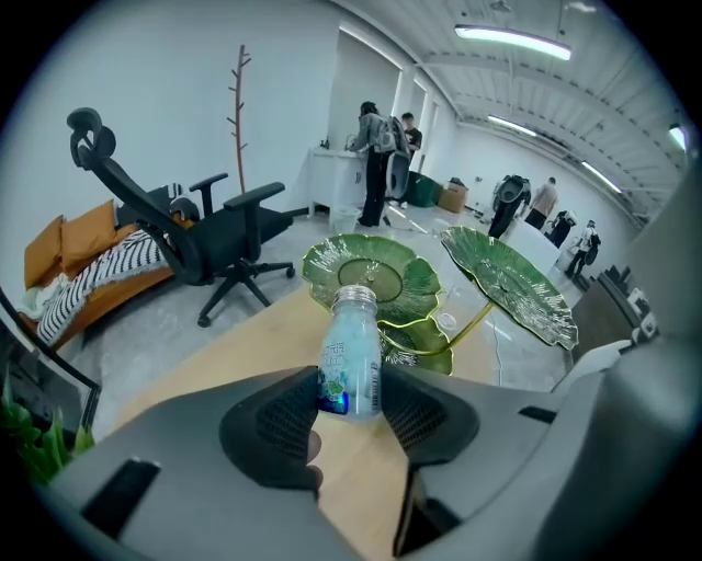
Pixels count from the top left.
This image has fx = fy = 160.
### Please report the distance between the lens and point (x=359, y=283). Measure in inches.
9.7

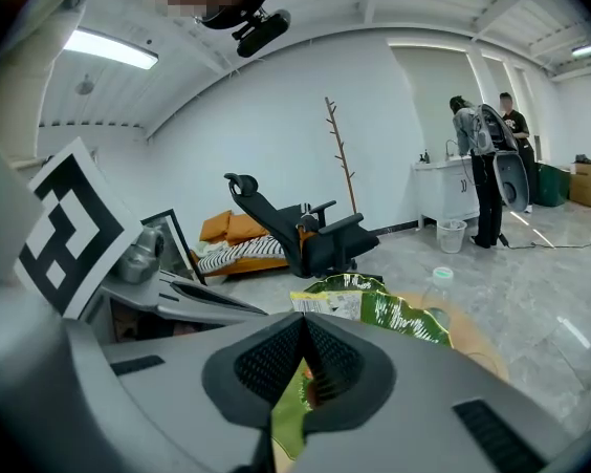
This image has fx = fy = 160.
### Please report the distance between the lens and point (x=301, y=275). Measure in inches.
39.4

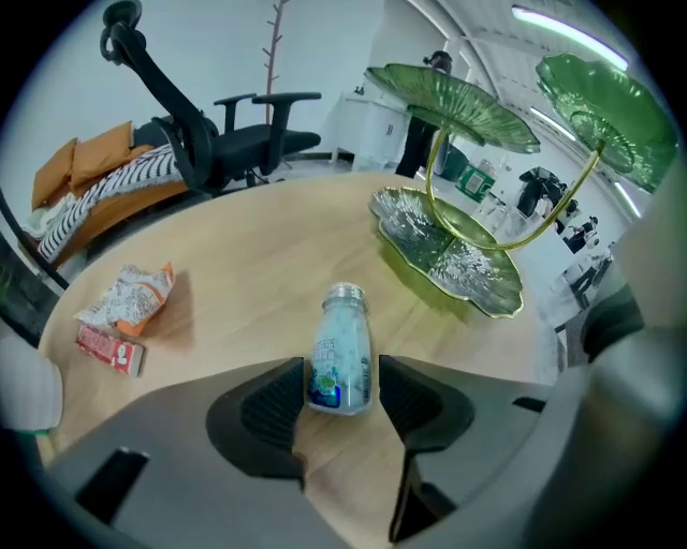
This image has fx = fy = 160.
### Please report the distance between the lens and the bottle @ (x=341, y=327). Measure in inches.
3.8

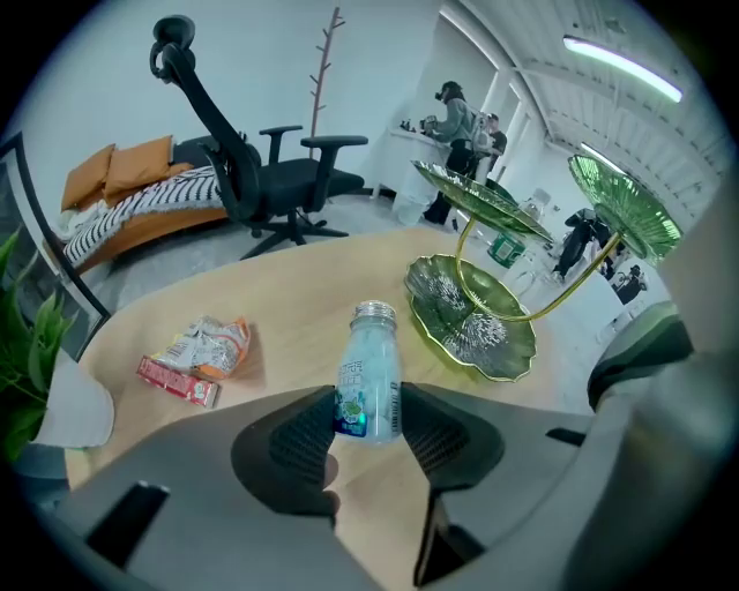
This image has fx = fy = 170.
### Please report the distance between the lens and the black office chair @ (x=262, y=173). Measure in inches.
25.1

